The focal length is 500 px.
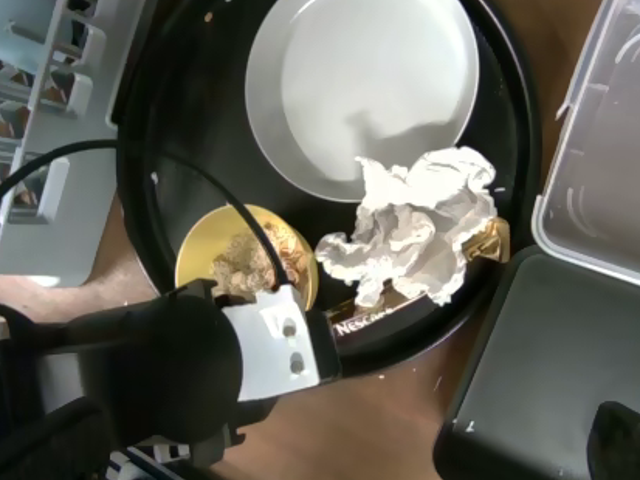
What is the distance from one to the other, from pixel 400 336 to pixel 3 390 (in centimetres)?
27.8

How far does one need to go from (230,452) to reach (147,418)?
316mm

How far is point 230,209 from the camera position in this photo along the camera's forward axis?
0.41m

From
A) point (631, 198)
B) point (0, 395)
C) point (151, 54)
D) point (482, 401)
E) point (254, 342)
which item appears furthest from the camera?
point (151, 54)

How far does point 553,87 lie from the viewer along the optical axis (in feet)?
1.18

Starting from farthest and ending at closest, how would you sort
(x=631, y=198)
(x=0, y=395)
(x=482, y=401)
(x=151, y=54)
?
(x=151, y=54) > (x=482, y=401) > (x=631, y=198) > (x=0, y=395)

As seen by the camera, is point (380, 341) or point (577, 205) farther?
point (380, 341)

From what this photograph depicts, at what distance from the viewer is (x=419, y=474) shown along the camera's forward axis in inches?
15.81

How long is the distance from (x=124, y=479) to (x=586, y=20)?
0.56m

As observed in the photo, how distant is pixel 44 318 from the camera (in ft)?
1.77

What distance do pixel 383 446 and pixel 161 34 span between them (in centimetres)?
40.7

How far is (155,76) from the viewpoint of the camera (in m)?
0.47

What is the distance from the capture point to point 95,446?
0.09m

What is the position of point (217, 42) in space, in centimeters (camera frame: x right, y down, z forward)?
(-9.0, -17.6, 45.3)

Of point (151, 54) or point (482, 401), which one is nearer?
point (482, 401)

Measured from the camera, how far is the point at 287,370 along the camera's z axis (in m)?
0.27

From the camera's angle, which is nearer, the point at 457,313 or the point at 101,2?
the point at 457,313

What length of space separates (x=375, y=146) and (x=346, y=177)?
0.113 ft

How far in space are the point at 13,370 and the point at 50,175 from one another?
0.981ft

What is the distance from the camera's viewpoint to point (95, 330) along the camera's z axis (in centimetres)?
20.1

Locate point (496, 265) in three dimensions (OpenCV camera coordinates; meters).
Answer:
(0.129, 0.019, 0.359)

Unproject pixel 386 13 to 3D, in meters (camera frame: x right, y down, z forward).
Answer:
(0.053, -0.179, 0.393)

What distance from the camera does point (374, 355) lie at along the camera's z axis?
0.40 meters
